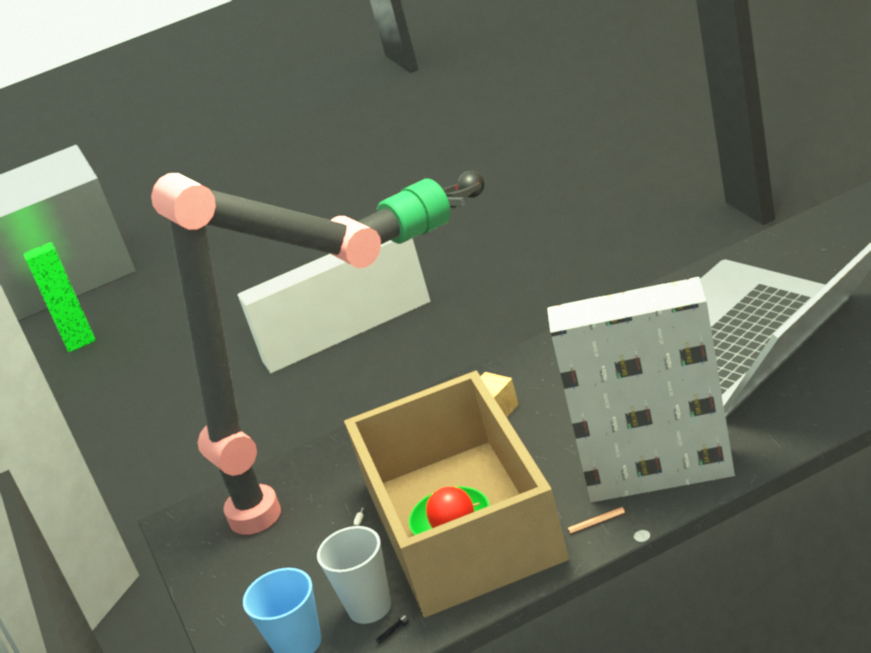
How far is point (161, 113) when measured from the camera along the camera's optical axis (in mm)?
5176

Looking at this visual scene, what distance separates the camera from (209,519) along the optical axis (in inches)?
81.09

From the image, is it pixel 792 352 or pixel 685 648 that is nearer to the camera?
pixel 792 352

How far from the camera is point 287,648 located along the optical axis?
175.7 cm

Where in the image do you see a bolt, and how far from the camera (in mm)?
[393, 628], 1771 mm

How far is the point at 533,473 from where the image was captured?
1.781 meters

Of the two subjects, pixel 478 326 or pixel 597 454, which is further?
pixel 478 326

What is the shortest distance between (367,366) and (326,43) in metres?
2.265

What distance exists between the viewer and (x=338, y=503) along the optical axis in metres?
2.018

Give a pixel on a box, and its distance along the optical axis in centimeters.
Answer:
(643,388), 178.9 centimeters

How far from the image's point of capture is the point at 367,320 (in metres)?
3.573

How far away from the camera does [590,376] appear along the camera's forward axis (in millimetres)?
1778

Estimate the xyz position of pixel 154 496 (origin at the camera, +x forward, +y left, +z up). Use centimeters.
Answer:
(321.2, 63.9, -38.8)

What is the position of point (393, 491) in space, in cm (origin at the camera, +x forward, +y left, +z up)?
(200.7, 6.0, -23.4)

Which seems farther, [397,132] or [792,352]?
[397,132]

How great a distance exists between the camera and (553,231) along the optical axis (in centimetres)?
377.9

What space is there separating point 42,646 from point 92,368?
3.722 ft

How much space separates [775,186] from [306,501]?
2.071m

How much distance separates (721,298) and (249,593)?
0.884 metres
